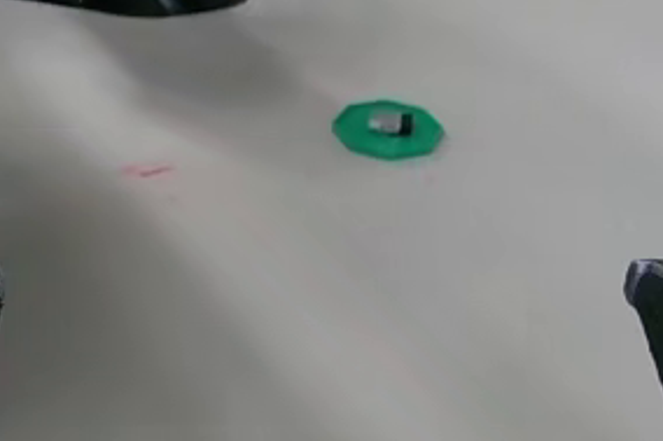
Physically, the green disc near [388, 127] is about 4.7 centimetres in length.
